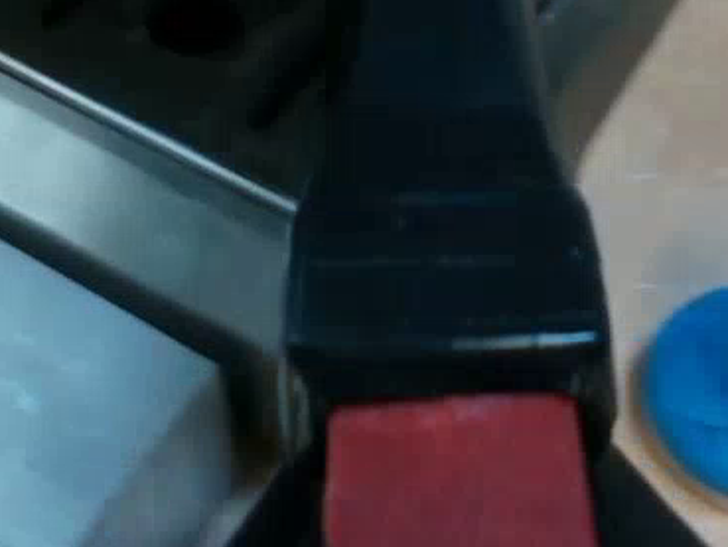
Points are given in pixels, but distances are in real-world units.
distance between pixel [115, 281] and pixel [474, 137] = 12 cm
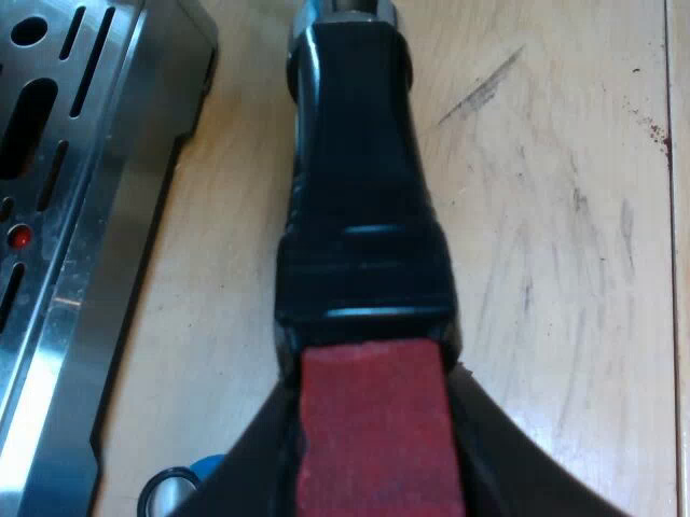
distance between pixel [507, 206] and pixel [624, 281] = 6 cm
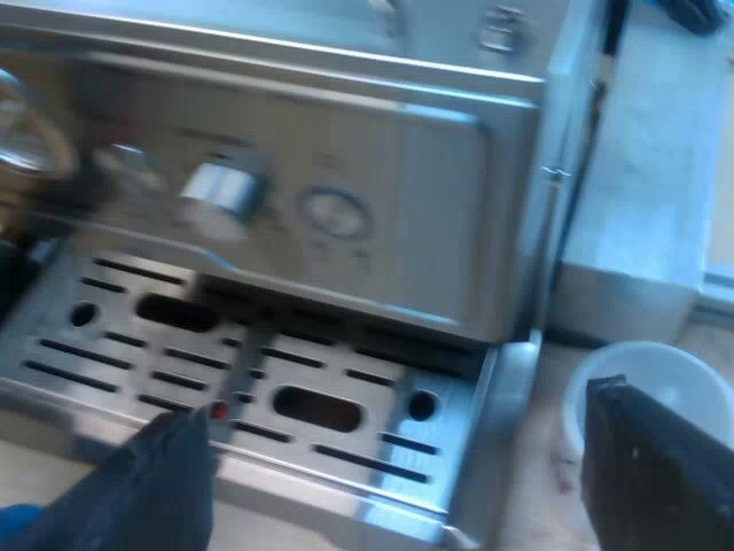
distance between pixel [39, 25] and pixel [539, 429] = 34 cm
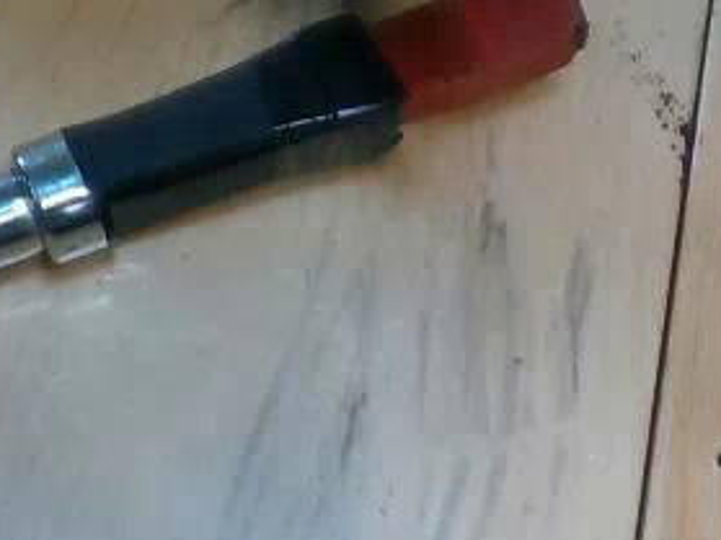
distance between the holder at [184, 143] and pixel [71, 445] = 7 cm
